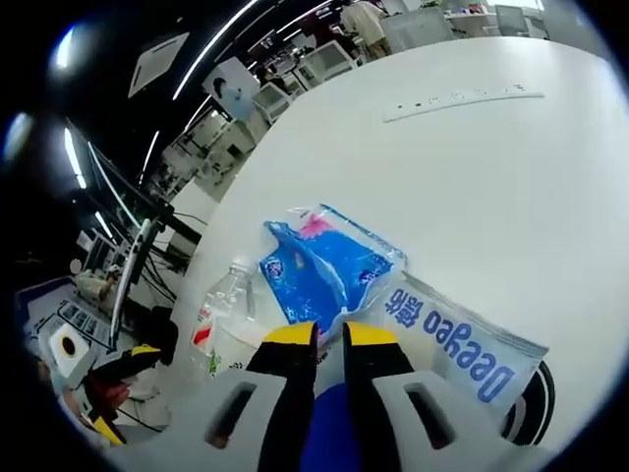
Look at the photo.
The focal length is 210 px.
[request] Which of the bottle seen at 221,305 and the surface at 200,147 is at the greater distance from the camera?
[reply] The surface at 200,147 is more distant.
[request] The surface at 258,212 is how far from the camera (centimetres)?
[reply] Its depth is about 33 centimetres.
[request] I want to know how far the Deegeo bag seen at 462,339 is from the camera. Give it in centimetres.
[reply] The Deegeo bag seen at 462,339 sits about 7 centimetres away.
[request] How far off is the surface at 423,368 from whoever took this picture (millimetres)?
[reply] I'd say 75 millimetres.
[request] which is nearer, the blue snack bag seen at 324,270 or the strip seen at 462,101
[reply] The blue snack bag, I think.
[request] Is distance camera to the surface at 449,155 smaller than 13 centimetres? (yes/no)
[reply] no
